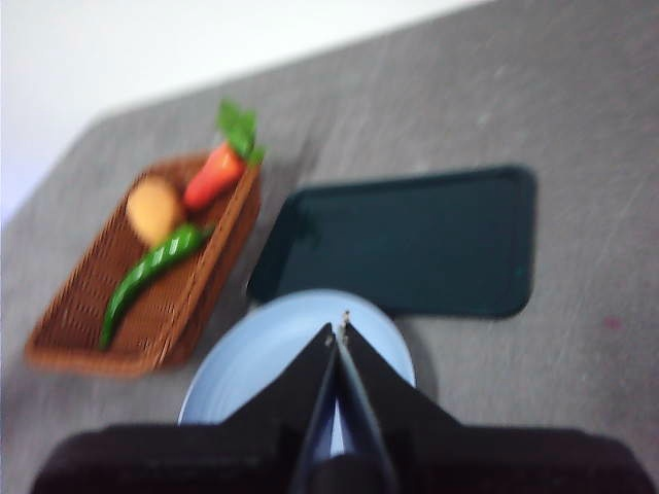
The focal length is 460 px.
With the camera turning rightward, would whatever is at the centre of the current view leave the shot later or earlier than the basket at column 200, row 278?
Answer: later
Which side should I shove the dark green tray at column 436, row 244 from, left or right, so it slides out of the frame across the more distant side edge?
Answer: right
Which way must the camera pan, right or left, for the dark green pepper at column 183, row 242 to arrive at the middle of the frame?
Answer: left
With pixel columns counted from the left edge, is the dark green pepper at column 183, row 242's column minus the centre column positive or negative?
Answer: negative
